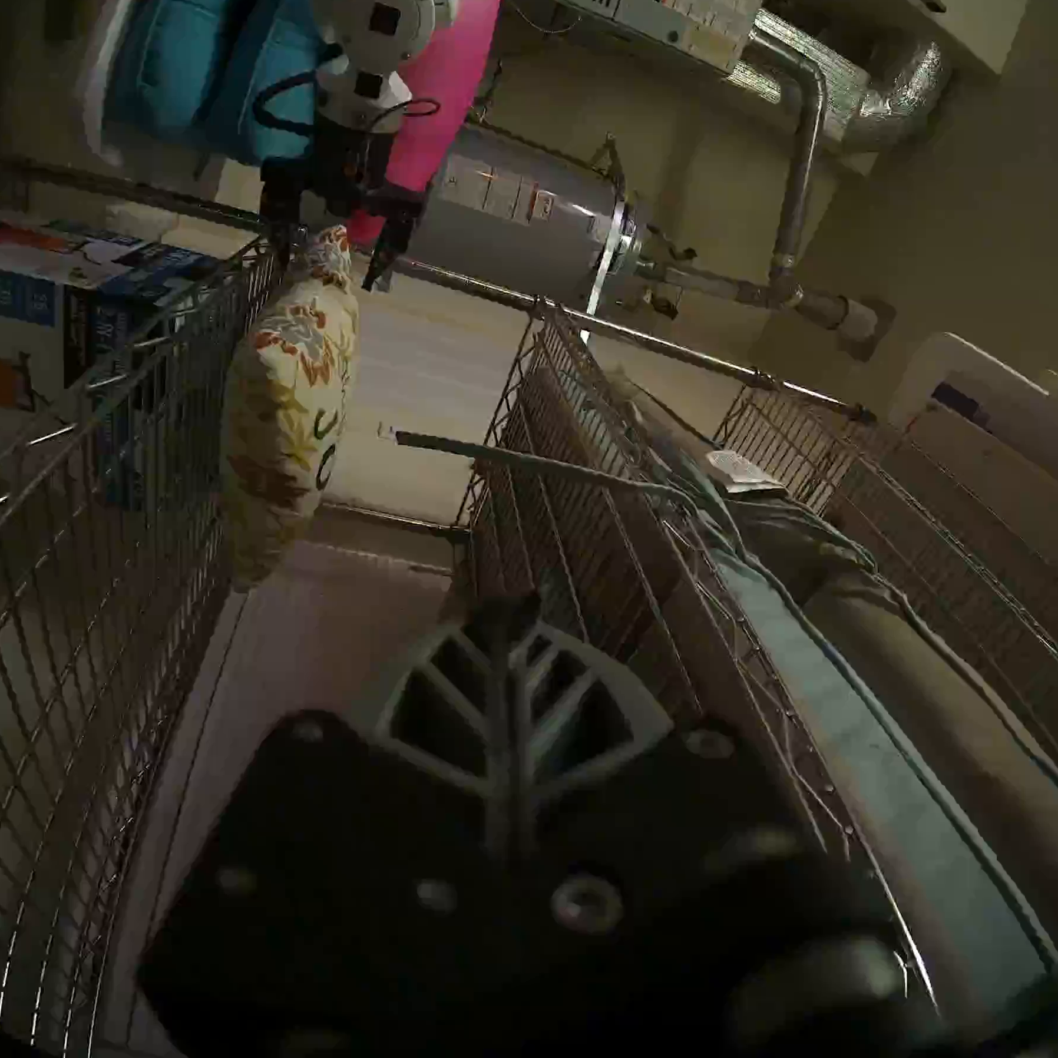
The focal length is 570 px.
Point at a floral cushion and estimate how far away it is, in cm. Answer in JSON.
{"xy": [294, 366], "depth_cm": 48.2}
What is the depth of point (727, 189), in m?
2.750
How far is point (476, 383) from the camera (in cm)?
182.5
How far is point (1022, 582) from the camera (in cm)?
63.8
